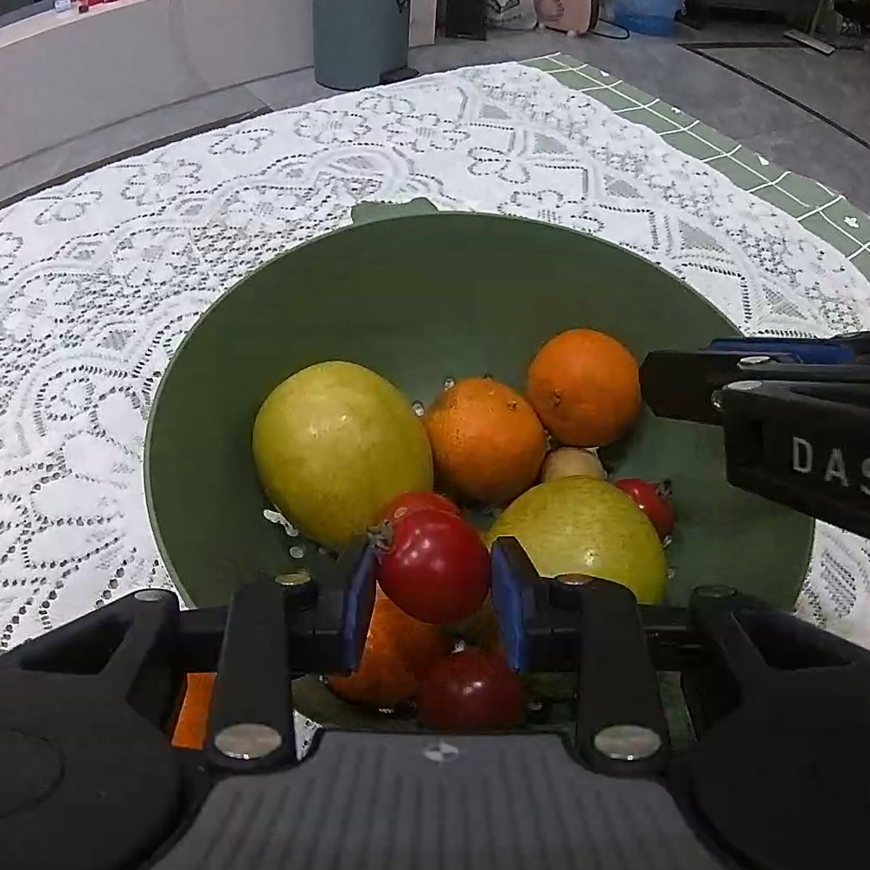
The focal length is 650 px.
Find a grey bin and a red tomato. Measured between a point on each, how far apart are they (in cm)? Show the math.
Grey bin: pixel (361, 9), depth ≈ 132.7 cm
Red tomato: pixel (437, 567), depth ≈ 14.0 cm
Difference in the image plane ≈ 98.3 cm
Depth difference = 132.7 - 14.0 = 118.7 cm
Distance = √(difference in the image plane² + depth difference²) = √(98.3² + 118.7²) = 154.1 cm
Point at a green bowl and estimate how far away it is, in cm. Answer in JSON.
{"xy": [437, 273], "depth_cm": 24.8}
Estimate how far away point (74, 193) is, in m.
0.396
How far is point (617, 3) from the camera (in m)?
2.024
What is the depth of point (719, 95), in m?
1.695
